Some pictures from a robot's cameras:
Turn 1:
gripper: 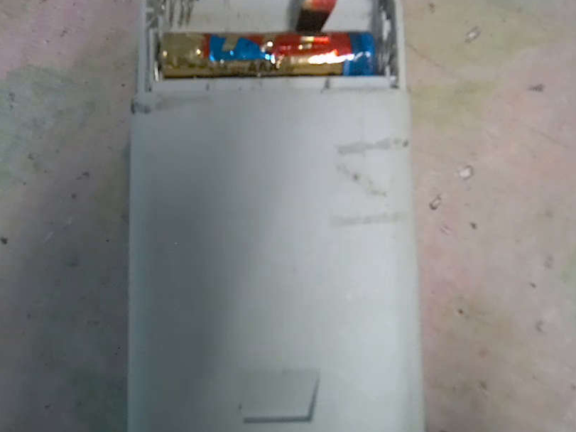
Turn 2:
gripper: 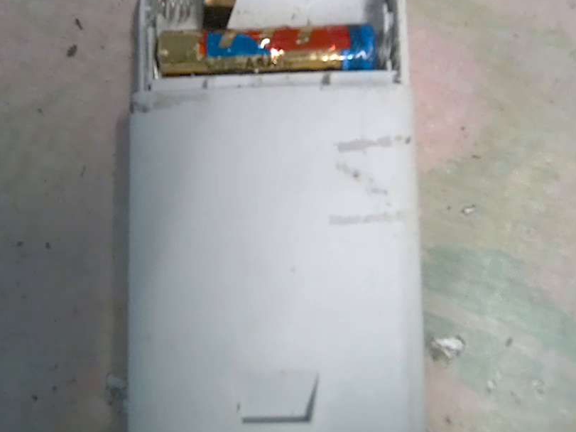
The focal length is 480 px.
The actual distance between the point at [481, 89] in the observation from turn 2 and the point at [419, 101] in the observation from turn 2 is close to 0.013 m.
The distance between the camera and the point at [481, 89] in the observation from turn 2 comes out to 0.100 m.
